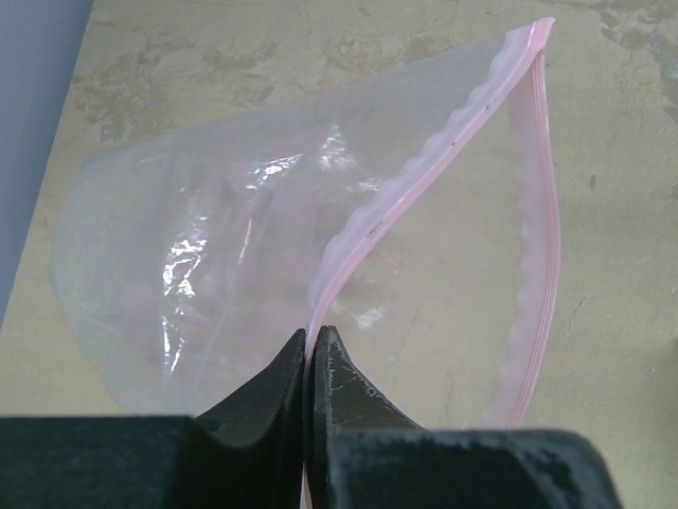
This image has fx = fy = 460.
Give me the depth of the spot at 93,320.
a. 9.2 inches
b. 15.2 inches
b
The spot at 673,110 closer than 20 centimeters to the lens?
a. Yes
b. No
b
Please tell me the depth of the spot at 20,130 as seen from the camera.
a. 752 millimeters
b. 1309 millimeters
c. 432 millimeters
c
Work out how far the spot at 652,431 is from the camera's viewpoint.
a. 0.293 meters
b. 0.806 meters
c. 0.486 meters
a
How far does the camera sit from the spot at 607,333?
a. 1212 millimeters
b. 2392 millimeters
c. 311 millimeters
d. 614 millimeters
c
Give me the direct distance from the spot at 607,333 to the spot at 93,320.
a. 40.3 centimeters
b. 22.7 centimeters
a
